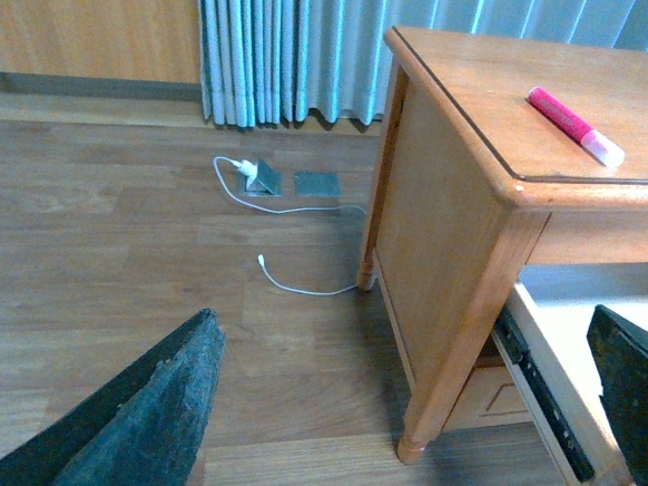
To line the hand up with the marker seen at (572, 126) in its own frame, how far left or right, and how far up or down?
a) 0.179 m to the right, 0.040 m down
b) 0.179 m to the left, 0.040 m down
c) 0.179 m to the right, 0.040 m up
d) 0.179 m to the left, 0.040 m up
a
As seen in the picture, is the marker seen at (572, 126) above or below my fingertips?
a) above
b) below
a
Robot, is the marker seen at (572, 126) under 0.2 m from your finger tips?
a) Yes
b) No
b
